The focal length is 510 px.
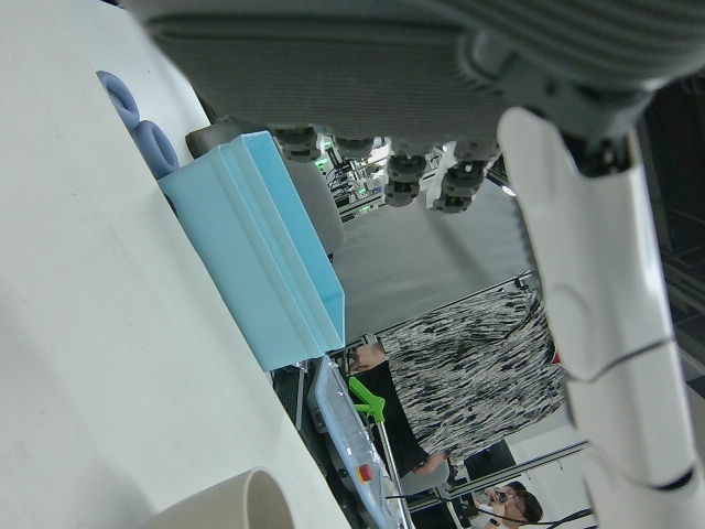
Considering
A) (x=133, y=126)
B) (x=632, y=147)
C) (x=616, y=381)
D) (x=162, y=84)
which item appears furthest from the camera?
(x=162, y=84)

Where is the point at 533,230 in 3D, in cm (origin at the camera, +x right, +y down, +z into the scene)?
(4.8, -0.8, 13.6)

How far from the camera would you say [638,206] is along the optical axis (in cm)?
12.1

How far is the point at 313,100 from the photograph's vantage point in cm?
9.9

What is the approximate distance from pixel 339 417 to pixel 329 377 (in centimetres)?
8.5

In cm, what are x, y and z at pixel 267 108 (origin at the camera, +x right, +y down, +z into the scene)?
(-1.7, -3.1, 10.2)

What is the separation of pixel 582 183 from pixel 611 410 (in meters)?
0.073

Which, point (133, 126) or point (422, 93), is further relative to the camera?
point (133, 126)

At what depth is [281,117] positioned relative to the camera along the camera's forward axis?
0.339ft

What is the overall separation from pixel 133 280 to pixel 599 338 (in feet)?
1.490

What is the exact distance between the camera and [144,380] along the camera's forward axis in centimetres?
44.8

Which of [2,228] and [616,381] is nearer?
[616,381]

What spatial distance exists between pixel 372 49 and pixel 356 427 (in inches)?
41.63

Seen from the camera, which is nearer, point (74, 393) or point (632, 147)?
point (632, 147)

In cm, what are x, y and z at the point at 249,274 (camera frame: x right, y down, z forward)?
(-14.0, 1.7, 67.8)

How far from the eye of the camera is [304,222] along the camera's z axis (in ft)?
2.901

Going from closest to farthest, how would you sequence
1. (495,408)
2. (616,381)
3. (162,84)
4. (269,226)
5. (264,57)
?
1. (264,57)
2. (616,381)
3. (269,226)
4. (162,84)
5. (495,408)

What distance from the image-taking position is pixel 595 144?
4.26 inches

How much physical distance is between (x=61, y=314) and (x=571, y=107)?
0.397 meters

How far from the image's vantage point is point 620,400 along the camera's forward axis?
146 millimetres

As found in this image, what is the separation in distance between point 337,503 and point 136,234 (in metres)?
0.528

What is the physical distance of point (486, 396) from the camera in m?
1.844

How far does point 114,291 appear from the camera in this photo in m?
0.457
